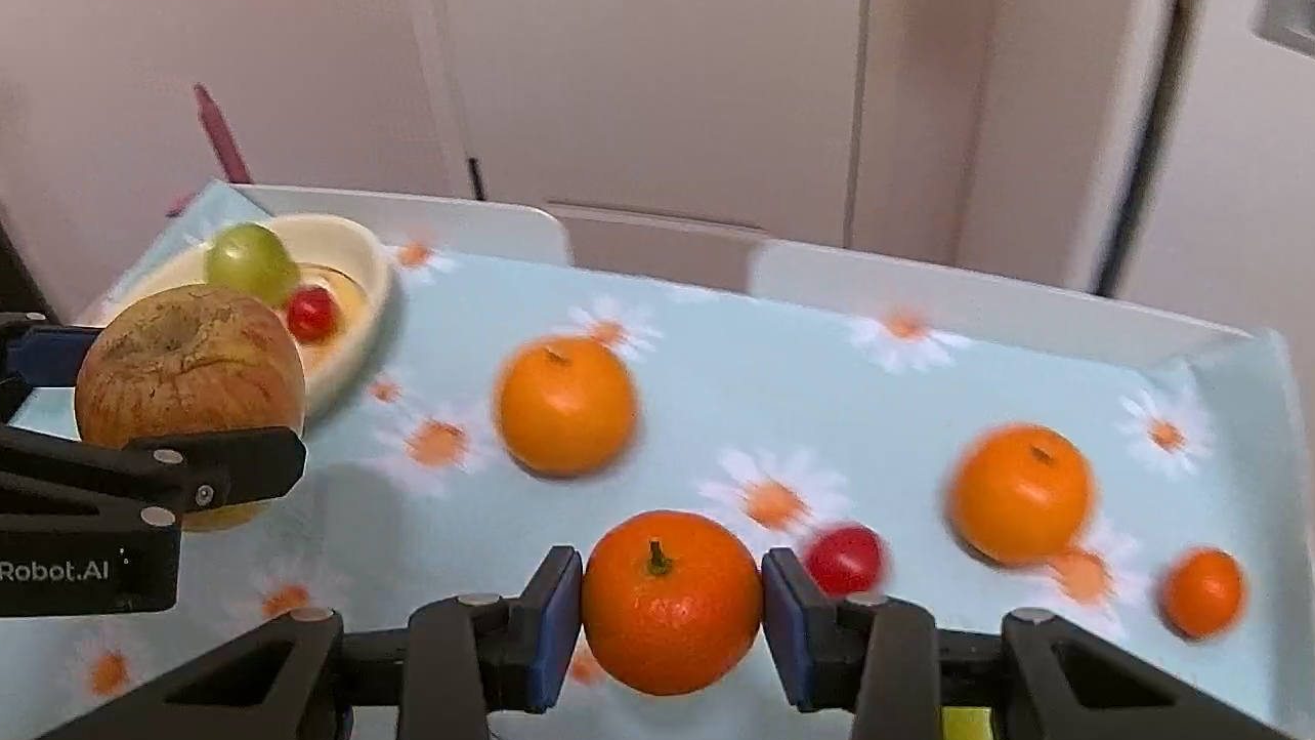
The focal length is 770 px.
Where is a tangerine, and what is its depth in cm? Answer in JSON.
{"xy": [672, 601], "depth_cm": 12.5}
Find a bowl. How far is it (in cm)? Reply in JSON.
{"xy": [365, 273], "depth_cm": 41.0}
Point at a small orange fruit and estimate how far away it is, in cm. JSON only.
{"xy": [1204, 592], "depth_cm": 22.9}
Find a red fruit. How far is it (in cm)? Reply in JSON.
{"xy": [846, 560], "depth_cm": 25.9}
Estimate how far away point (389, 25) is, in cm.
121.7
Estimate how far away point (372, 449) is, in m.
0.340
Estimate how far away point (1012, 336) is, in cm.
35.7
